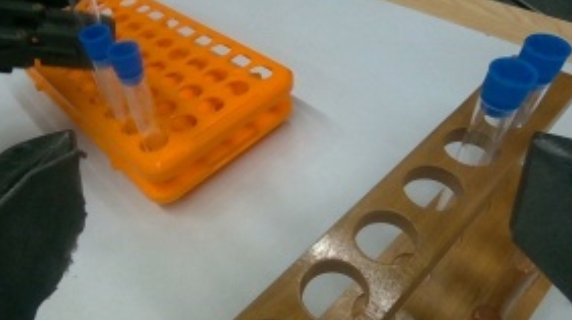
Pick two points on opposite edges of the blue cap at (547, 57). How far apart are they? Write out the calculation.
Physical size ≈ 1.7 cm
Opposite edges: (527, 37), (559, 69)
Apparent size = √((559 - 527)² + (69 - 37)²) = 45 px
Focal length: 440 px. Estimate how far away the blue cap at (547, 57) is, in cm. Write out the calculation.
Distance from the camera = focal length · physical size / apparent size = 440 · 1.7 / 45 = 16.6 cm
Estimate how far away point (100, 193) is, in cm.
30.6
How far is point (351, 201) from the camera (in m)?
0.28
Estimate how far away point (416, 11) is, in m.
0.43
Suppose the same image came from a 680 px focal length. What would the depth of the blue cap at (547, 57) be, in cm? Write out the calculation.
Distance from the camera = focal length · physical size / apparent size = 680 · 1.7 / 45 = 25.7 cm
